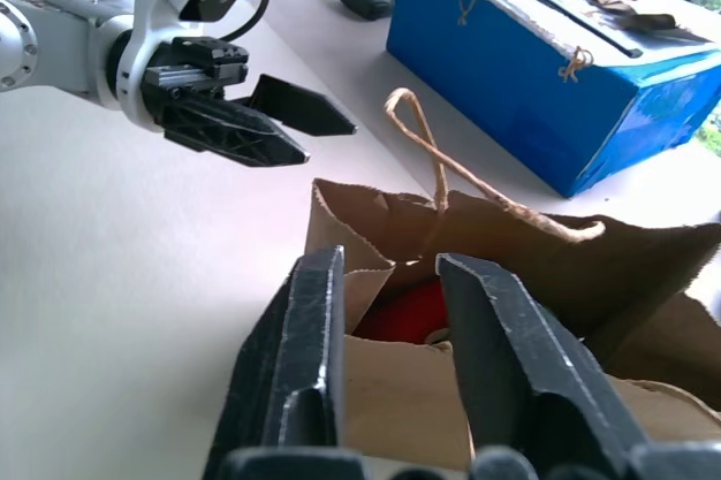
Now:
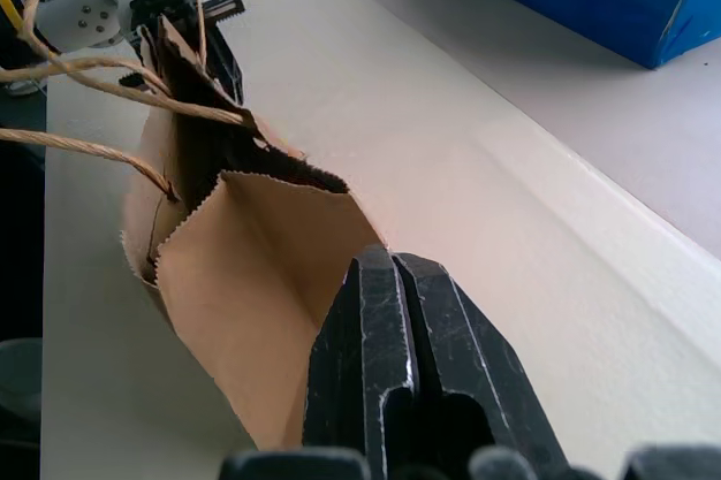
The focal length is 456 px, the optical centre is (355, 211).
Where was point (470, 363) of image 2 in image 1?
on the gripper
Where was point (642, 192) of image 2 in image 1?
hidden
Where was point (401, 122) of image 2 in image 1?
hidden
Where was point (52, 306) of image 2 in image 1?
out of view
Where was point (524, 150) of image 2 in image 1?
hidden
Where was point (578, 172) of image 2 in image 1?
hidden
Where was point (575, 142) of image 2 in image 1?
hidden
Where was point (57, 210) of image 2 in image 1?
out of view
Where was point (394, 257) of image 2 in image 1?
on the gripper
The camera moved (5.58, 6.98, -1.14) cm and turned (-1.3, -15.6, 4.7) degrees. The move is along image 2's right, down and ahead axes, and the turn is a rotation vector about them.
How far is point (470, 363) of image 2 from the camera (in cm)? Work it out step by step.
Same point in image 1: it moves with the camera, so can't triangulate
Depth: about 6.1 cm
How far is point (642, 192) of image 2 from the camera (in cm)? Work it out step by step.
Same point in image 1: hidden, so can't triangulate
Depth: about 26.9 cm
